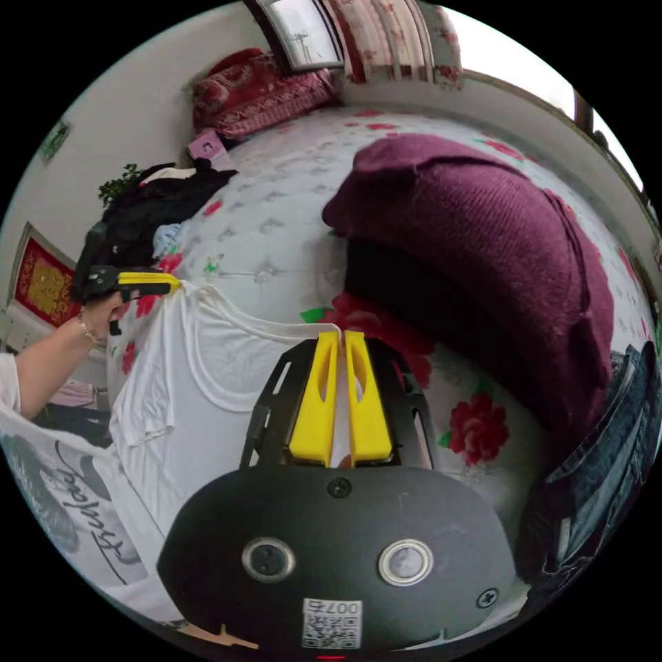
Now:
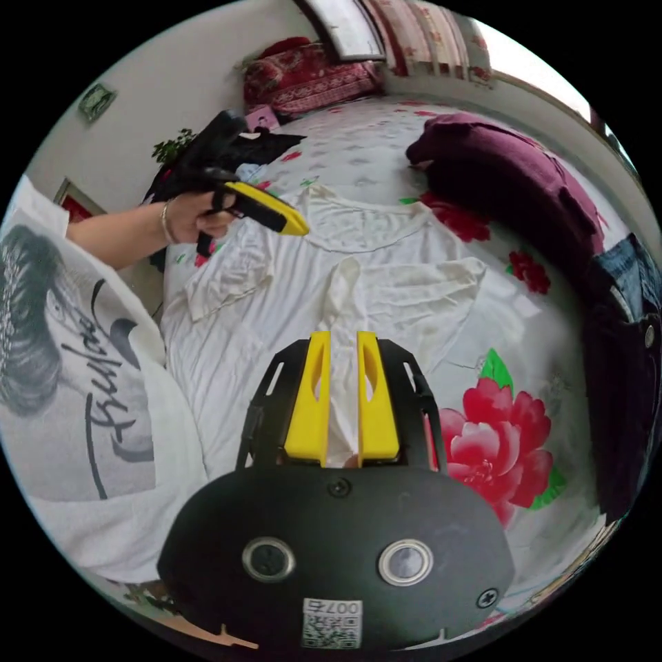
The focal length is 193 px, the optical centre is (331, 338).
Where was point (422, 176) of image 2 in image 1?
[343, 255]
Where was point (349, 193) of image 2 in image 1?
[245, 296]
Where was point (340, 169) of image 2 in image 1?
[247, 240]
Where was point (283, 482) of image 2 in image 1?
on the gripper
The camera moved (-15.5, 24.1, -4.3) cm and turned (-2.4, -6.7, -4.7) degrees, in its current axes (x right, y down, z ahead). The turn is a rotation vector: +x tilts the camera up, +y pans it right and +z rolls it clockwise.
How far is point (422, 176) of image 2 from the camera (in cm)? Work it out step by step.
Match in image 1: (343, 255)
Lens distortion: too large to triangulate
Depth by eye ≈ 35.2 cm
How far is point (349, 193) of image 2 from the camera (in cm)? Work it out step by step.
Match in image 1: (245, 296)
Lens distortion: too large to triangulate
Depth by eye ≈ 38.7 cm
